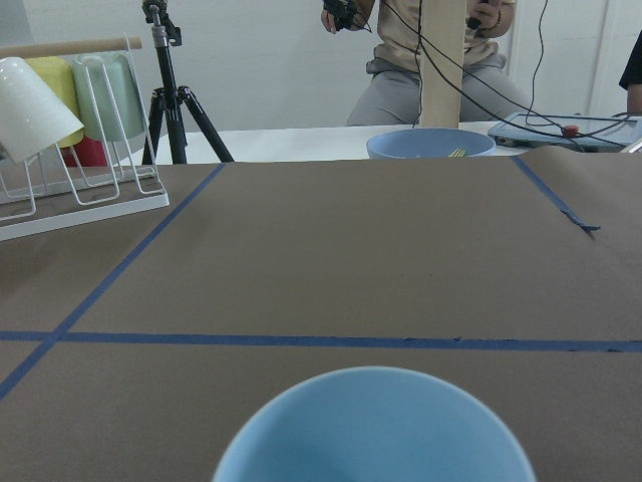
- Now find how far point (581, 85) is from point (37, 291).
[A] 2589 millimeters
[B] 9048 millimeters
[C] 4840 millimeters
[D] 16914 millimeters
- [A] 2589 millimeters
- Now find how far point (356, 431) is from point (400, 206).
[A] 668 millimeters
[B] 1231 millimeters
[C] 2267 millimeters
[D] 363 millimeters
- [D] 363 millimeters
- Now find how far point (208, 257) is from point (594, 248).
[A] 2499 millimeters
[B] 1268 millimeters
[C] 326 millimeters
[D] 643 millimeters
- [C] 326 millimeters
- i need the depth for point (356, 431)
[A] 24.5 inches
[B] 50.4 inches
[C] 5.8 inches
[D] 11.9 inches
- [C] 5.8 inches
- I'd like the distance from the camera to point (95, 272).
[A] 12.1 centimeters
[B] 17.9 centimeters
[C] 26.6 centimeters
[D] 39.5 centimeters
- [D] 39.5 centimeters
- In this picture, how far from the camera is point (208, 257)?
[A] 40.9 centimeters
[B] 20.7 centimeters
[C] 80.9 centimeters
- [A] 40.9 centimeters
